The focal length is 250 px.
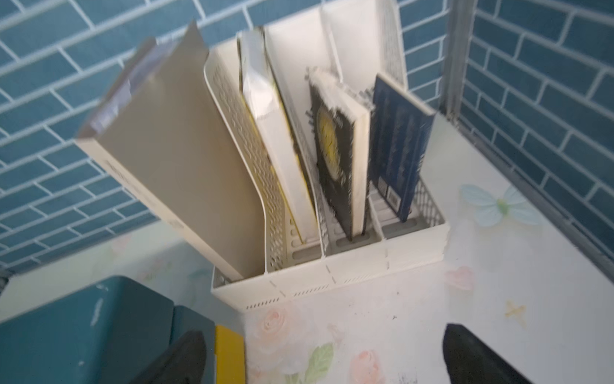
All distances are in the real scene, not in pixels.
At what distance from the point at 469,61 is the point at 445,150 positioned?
0.576 ft

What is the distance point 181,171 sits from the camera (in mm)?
264

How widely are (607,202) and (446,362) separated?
0.44 meters

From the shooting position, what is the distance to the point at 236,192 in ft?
1.18

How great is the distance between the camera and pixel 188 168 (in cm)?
27.4

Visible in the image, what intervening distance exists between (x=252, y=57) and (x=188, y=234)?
192 mm

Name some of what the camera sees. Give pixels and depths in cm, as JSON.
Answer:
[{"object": "yellow strip", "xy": [230, 364], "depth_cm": 33.0}]

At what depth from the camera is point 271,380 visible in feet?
1.13

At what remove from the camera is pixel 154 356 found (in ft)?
0.73

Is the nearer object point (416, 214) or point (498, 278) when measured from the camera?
point (498, 278)

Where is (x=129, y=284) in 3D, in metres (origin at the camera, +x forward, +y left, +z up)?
(0.224, 0.155, -0.076)

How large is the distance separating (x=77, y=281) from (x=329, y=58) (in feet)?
2.36

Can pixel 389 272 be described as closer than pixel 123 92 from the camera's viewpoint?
No

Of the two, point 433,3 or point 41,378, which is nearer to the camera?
point 41,378

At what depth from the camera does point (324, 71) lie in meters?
0.36

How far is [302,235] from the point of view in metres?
0.42

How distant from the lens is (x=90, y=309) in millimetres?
214

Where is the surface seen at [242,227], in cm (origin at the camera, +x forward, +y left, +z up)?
(36.5, 9.2, -4.8)
